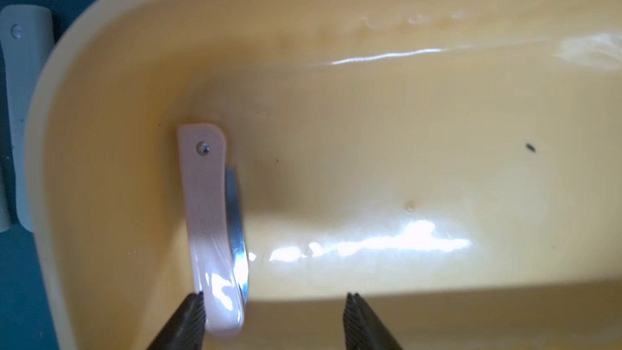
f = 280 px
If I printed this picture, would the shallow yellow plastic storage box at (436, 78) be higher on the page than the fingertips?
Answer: Yes
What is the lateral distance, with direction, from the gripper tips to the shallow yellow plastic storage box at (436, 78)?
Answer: Right: 6.7 cm
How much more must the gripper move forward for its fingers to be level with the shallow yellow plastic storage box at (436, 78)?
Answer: Approx. 5.7 cm
